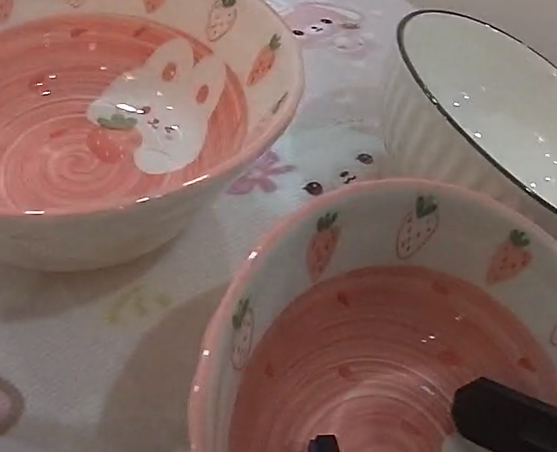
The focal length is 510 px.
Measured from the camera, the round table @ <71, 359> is 12.4cm away.
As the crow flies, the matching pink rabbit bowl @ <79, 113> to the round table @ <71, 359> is 8.7cm.
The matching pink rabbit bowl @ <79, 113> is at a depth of 16.4cm.
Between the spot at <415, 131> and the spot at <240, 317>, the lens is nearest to the spot at <240, 317>.
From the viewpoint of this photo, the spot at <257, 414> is 10.5cm away.
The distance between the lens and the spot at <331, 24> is 27.1cm.
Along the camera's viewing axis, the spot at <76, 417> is 11.5cm out.
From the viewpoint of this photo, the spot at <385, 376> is 13.0cm away.
